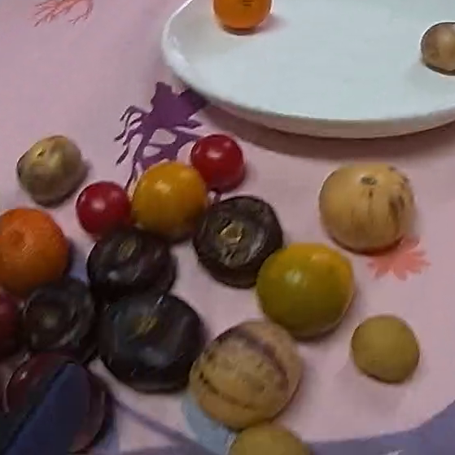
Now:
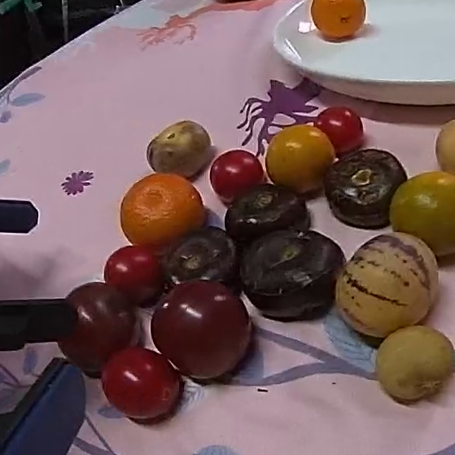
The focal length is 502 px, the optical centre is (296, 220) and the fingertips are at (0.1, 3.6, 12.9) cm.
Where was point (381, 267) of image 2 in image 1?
[234, 370]
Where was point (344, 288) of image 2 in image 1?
[197, 382]
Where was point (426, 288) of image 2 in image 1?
[282, 389]
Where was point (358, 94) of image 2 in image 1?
[244, 116]
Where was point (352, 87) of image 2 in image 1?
[236, 110]
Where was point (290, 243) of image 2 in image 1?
[147, 312]
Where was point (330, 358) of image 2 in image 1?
[186, 441]
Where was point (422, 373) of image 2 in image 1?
out of view
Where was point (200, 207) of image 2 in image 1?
[63, 251]
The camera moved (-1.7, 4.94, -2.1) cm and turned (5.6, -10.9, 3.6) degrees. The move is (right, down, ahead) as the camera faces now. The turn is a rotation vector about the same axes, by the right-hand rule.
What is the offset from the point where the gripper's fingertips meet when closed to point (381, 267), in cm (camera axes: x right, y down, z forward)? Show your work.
In image 1: (234, 370)
Lens distortion: small
Corrected for the turn = (234, 370) rotated by (-5.6, 10.9, -3.6) degrees = (341, 425)
Shift in y = 425 − 267 = 158 px
Pixels from centre = 425 − 220 = 205 px
Depth = (focal length × move down − pixels from centre × move ahead) ÷ shift = (502 × 4.94 − 205 × (-2.1)) ÷ 158 = (2479.88 − (-430.5)) ÷ 158 = 2910.38 ÷ 158 = 18.4 cm
Right of the camera = (x − centre x) × depth ÷ focal length = (381 − 296) × 18.4 ÷ 502 = 3.1 cm
Down from the camera = (y − centre y) × depth ÷ focal length = (267 − 220) × 18.4 ÷ 502 = 1.7 cm
From the fingertips = (right, down, depth) − fingertips = (3.1, 1.7, 18.4) − (0.1, 3.6, 12.9) = (3.0, -1.9, 5.5) cm
Between the fingers? no
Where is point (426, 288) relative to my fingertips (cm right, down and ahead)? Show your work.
In image 1: (282, 389)
Lens distortion: small
Corrected for the turn = (282, 389) rotated by (-5.6, 10.9, -3.6) degrees = (393, 446)
Shift in y = 446 − 288 = 158 px
Pixels from centre = 446 − 220 = 226 px
Depth = (focal length × move down − pixels from centre × move ahead) ÷ shift = (502 × 4.94 − 226 × (-2.1)) ÷ 158 = (2479.88 − (-474.6)) ÷ 158 = 2954.48 ÷ 158 = 18.7 cm
Right of the camera ≈ 5.0 cm
Down from the camera ≈ 2.6 cm
From the fingertips = (right, down, depth) − fingertips = (5.0, 2.6, 18.7) − (0.1, 3.6, 12.9) = (4.9, -1.0, 5.8) cm
Between the fingers? no
